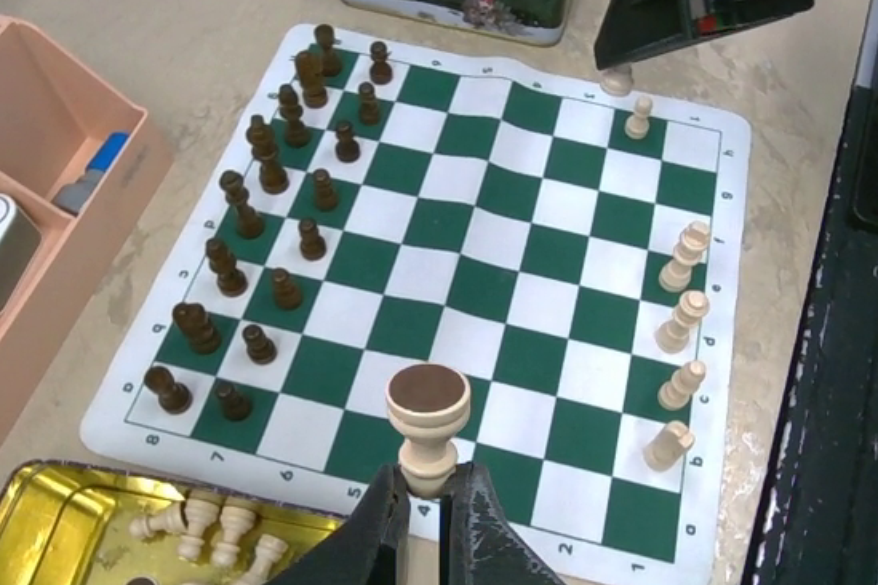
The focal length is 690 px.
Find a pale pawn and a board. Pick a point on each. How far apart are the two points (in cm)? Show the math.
Pale pawn: pixel (680, 387), depth ≈ 35.9 cm
Board: pixel (510, 216), depth ≈ 43.0 cm
Difference in the image plane ≈ 13.5 cm
Depth difference = 43.0 − 35.9 = 7.1 cm
Straight-line distance = √(difference in the image plane² + depth difference²) = √(13.5² + 7.1²) = 15.3 cm
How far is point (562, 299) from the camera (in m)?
0.406
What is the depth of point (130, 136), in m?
0.395
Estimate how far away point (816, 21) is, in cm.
52.4
